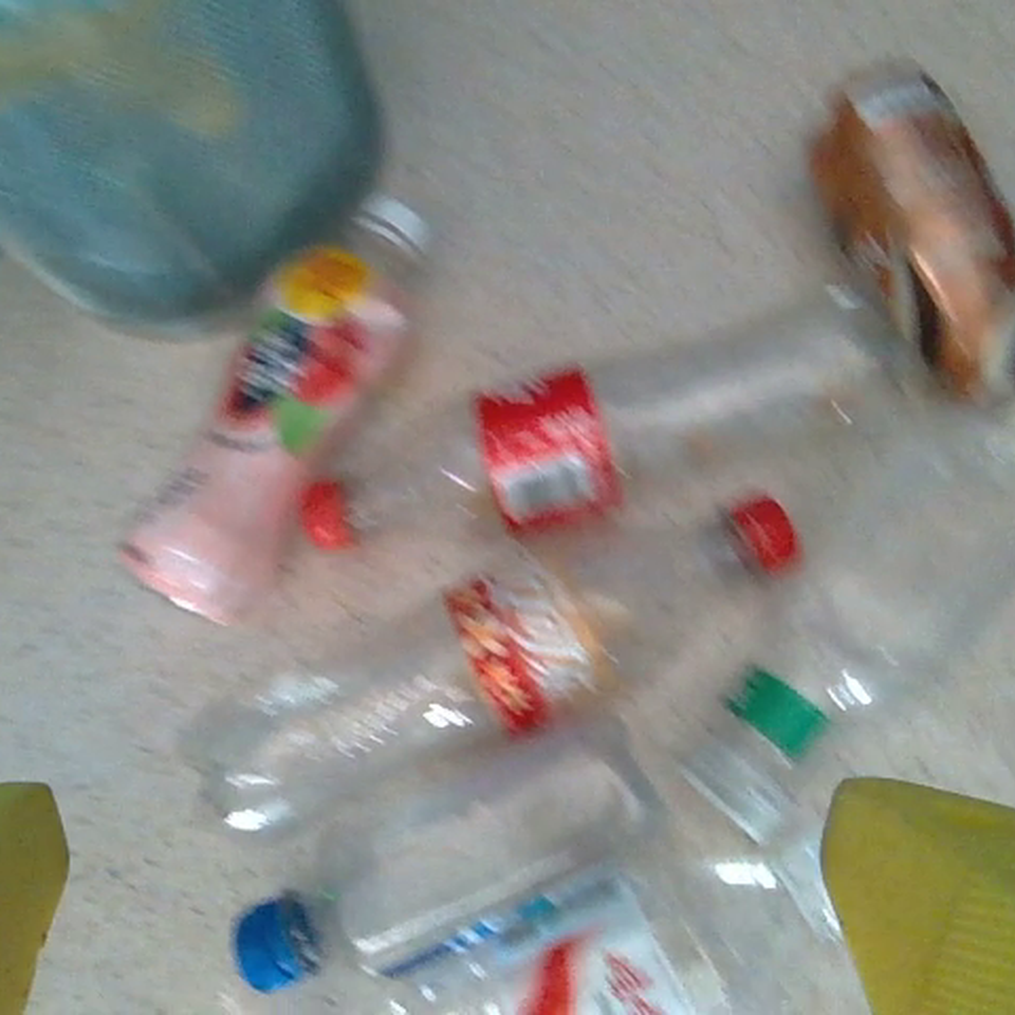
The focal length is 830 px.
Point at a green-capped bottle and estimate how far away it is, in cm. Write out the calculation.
Position in the image: (779, 709)
Endpoints: (815, 542), (962, 650)
Span in the image = √((962 - 815)² + (650 - 542)²) = 182 px
Real span ≈ 5.8 cm
Distance from the camera = focal length · real span / span in the image = 830 · 5.8 / 182 = 26.5 cm
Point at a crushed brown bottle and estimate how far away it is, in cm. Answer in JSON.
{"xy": [923, 235], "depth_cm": 31.3}
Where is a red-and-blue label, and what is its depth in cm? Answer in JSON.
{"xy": [574, 971], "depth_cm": 25.1}
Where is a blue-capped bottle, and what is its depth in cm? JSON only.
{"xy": [280, 939], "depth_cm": 29.4}
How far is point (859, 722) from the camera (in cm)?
30.9
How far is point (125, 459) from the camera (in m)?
0.43
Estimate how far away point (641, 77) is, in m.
0.43
